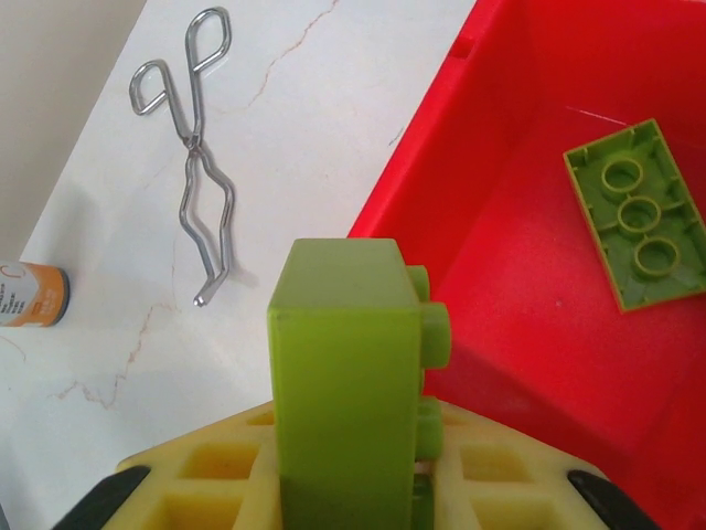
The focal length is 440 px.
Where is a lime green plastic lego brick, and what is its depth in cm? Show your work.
Pixel: (641, 212)
Edge pixels: (611, 135), (674, 298)
Apparent span = sqrt((674 - 611)^2 + (298 - 135)^2) = 175 px
Physical span ≈ 6.5 cm
Depth = focal length * physical span / apparent span = 440 * 6.5 / 175 = 16.3 cm
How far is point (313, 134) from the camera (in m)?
0.263
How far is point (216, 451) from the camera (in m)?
0.066
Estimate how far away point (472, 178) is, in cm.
17.7
